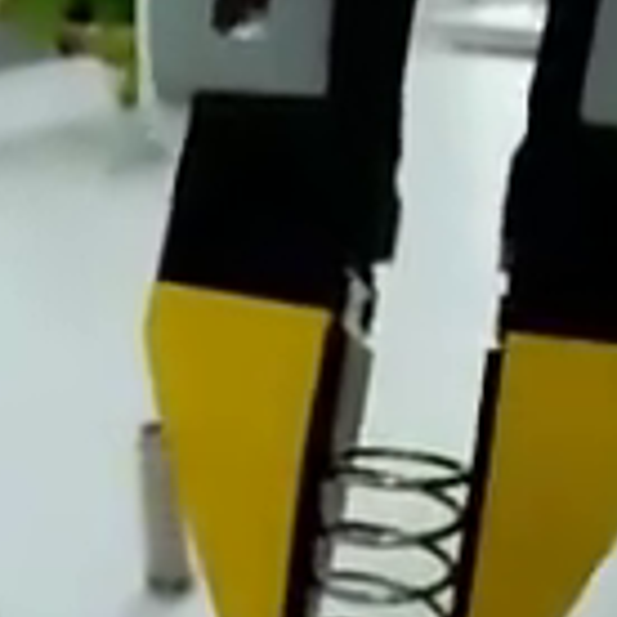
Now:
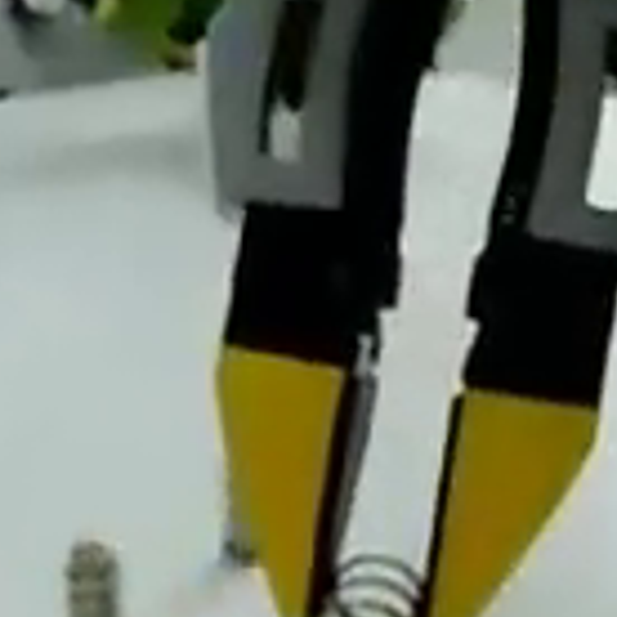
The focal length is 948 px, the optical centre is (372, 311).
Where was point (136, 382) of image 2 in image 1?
[39, 391]
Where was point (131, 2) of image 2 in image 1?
out of view
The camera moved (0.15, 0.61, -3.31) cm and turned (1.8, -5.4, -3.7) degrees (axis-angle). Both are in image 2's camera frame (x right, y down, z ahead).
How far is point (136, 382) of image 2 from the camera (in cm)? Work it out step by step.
Match in image 1: (39, 391)
Lens distortion: too large to triangulate
Depth by eye ≈ 46.5 cm
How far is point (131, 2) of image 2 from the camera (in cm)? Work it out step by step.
Match in image 1: out of view, so can't triangulate
Depth by eye ≈ 101.6 cm
